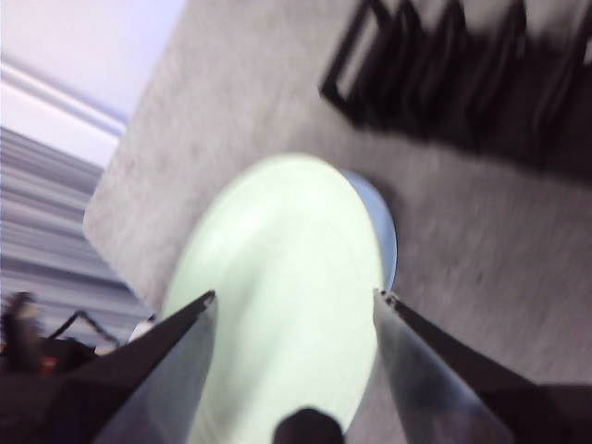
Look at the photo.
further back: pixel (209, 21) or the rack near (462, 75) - pixel (209, 21)
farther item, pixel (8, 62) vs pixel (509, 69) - pixel (8, 62)
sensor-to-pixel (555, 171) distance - 352 mm
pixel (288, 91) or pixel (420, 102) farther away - pixel (288, 91)
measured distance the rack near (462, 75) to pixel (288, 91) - 260 mm
